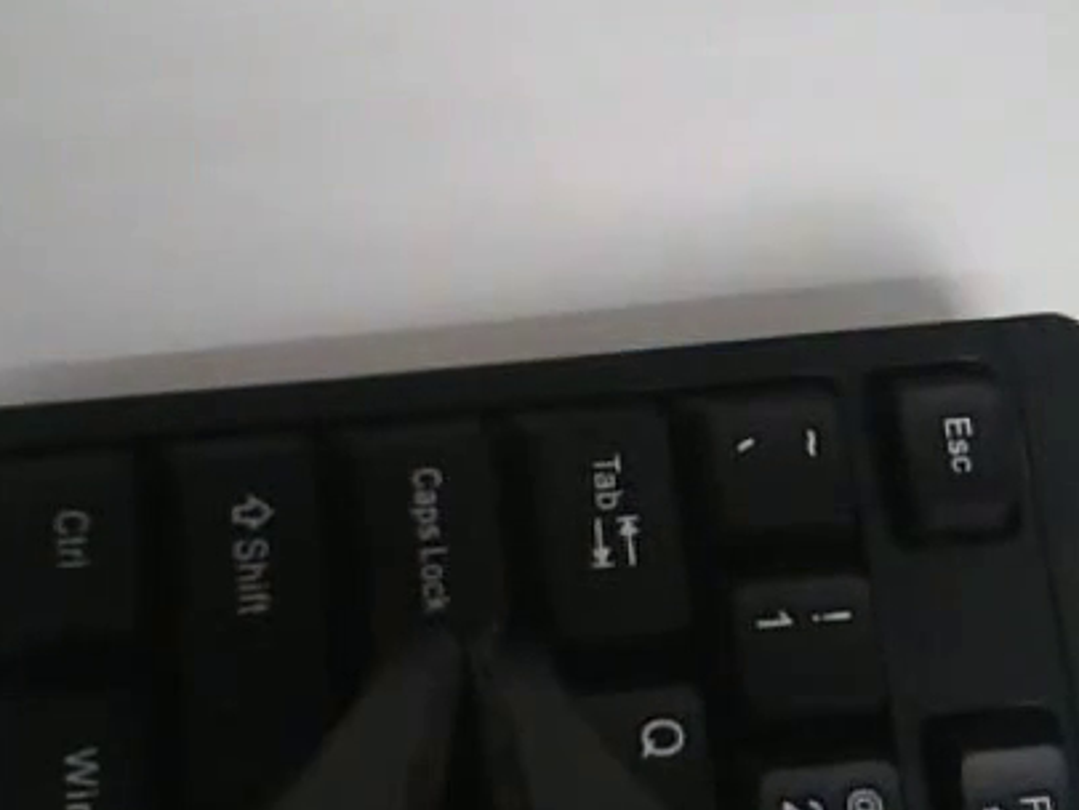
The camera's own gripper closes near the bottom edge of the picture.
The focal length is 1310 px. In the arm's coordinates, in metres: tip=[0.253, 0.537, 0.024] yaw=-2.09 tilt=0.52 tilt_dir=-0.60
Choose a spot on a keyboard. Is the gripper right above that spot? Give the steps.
Keyboard: pixel (827, 574)
Spot straight below the gripper: (443, 764)
Offset right in the image ≈ 0.038 m
Offset up in the image ≈ 0.022 m
Image right, in the arm's axes = (cos(yaw), sin(yaw)) = (cos(-2.09), sin(-2.09)) = (-0.496, -0.868)
Image up, in the arm's axes = (-sin(yaw), cos(yaw)) = (0.868, -0.496)
Move = offset right × image right + offset up × image up = 0.038 × (-0.496, -0.868) + 0.022 × (0.868, -0.496) = (0.000, -0.044) m
Target = tip + move = (0.253, 0.537) + (0.000, -0.044) = (0.253, 0.493) m
Distance to move = √(0.000² + (-0.044)²) = 0.044 m
Lined up (within 0.02 m)? 0.044 ≥ 0.02, so no
